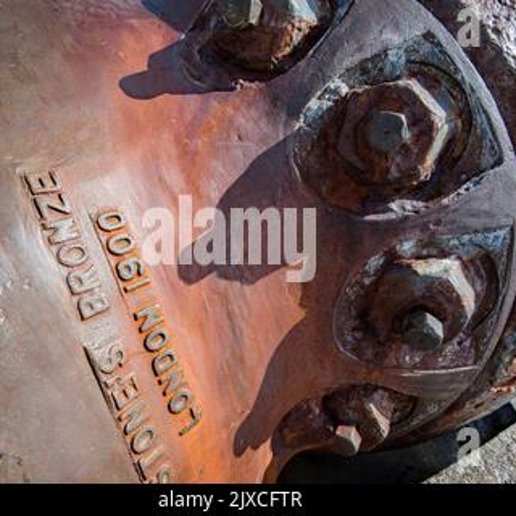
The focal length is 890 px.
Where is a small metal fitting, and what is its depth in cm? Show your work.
Pixel: (394, 134)
Endpoints: (344, 157), (445, 110)
Span in the image = √((445 - 344)² + (157 - 110)²) = 111 px
Real span ≈ 10.0 cm
Distance = focal length × real span / span in the image = 890 × 10.0 / 111 = 80.2 cm
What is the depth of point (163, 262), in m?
0.745
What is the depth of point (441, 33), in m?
0.833
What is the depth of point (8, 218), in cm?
67.6
